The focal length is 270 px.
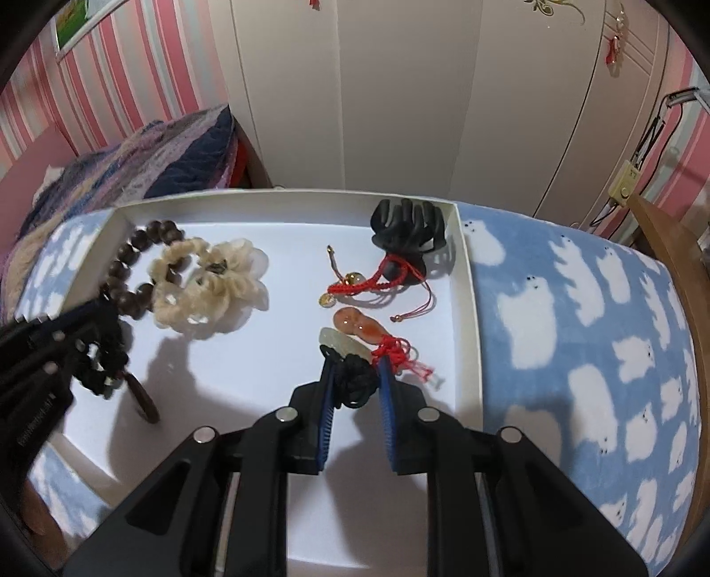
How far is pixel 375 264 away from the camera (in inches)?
7.51

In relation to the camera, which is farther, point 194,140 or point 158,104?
point 158,104

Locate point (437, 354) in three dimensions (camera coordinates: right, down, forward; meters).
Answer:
(0.050, 0.039, 0.158)

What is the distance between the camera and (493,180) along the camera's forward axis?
0.881m

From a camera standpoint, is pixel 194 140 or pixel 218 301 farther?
pixel 194 140

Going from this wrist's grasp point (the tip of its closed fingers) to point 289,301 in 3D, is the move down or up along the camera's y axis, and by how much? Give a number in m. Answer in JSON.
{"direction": "up", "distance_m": 0.030}

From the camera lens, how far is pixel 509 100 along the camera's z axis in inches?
23.65

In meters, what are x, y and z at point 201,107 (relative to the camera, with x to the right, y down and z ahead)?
(-0.946, -1.125, 1.192)

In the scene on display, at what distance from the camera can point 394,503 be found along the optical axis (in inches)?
4.50

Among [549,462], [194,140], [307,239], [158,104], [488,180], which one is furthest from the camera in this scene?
[158,104]

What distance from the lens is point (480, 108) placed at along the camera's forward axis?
2.156 feet

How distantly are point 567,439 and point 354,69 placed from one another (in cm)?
91.4

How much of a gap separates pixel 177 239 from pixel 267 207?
0.083 meters

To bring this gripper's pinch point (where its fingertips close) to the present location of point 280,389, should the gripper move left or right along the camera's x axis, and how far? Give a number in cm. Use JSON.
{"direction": "left", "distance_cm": 4.5}

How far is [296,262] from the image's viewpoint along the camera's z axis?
0.632ft

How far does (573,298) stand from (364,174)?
35.84 inches

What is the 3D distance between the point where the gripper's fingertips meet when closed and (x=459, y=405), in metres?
0.064

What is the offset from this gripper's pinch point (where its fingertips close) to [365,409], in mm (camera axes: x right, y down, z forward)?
(4, 30, 13)

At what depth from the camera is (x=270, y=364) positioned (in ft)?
0.512

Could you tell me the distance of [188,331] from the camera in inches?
6.50

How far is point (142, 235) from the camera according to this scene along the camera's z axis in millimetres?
197

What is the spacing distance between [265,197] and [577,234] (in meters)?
0.301

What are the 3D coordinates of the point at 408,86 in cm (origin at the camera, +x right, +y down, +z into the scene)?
(15.8, -61.9, 64.4)

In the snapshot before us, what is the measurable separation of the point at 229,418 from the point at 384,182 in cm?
99.1

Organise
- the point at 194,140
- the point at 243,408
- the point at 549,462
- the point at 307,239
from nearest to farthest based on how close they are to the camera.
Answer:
1. the point at 549,462
2. the point at 243,408
3. the point at 307,239
4. the point at 194,140

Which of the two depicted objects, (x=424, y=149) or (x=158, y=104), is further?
(x=158, y=104)

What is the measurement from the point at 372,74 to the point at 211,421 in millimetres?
882
